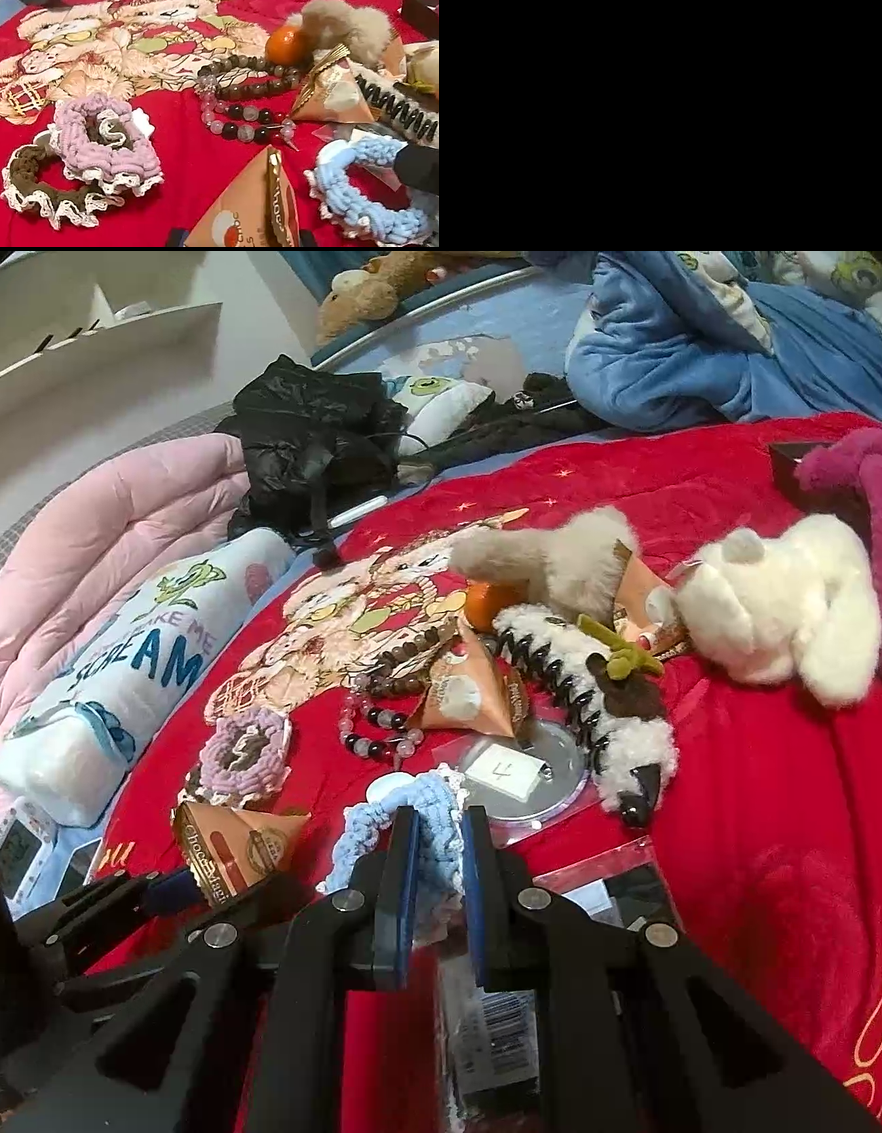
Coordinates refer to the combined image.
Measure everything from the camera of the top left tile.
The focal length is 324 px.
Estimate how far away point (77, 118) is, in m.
0.148
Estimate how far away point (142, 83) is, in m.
0.224
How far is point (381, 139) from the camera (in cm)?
16.0
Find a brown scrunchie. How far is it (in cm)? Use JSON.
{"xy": [54, 194], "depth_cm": 12.8}
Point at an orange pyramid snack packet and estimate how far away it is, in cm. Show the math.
Pixel: (247, 229)
Endpoints: (195, 225), (298, 225)
Size in pixels = 298 - 195 = 103 px
Actual size: about 3.9 cm
Depth = focal length * actual size / size in pixels = 324 * 3.9 / 103 = 12.3 cm
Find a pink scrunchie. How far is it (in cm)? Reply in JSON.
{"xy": [105, 133], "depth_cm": 15.0}
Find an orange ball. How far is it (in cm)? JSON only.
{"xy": [285, 43], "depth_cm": 24.8}
